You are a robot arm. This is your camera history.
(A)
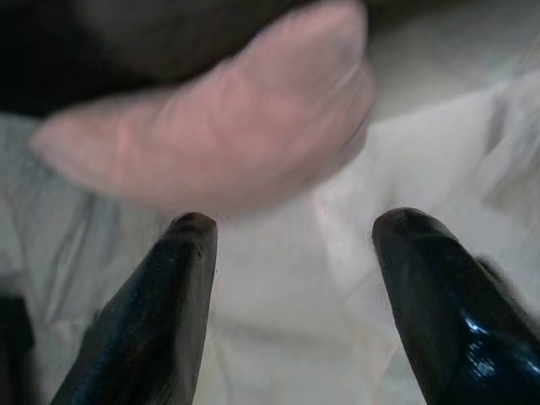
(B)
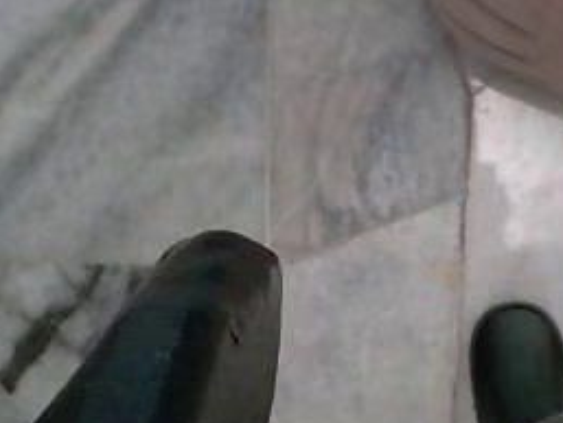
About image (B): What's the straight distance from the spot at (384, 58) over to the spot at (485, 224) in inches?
Close to 5.4 inches.
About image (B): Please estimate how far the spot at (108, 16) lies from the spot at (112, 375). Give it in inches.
~25.0 inches
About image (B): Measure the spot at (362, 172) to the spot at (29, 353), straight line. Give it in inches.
The distance is about 10.9 inches.
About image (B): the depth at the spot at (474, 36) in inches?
About 19.2 inches.
